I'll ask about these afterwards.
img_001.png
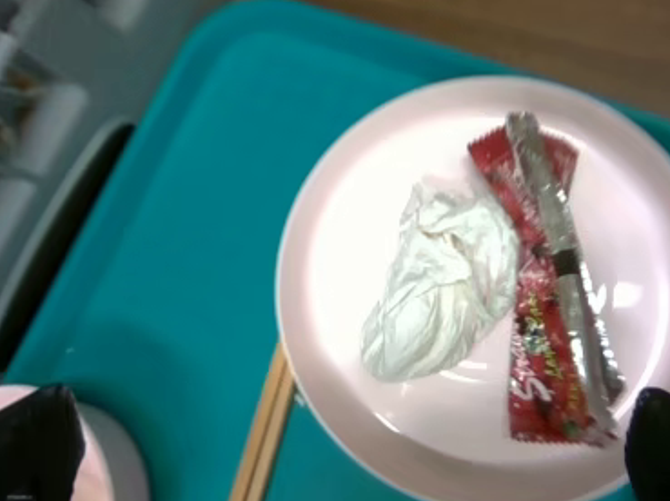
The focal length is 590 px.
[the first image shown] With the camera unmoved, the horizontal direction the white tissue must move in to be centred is left.
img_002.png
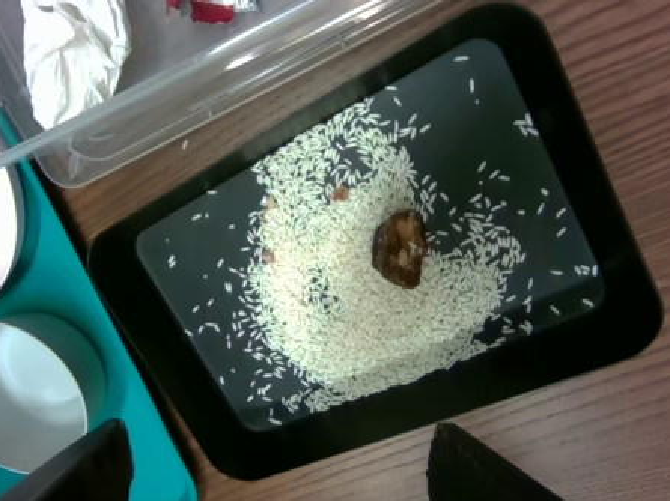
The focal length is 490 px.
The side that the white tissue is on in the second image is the left.
